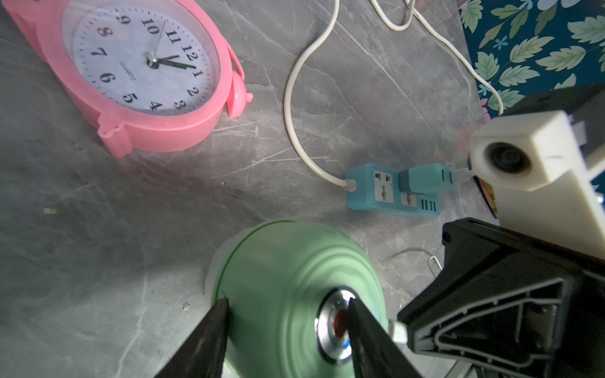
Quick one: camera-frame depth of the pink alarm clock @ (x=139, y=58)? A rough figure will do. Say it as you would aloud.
thirteen centimetres
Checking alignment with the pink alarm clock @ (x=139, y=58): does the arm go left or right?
left
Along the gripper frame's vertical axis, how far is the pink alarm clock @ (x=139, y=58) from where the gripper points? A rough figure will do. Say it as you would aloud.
up by ten centimetres
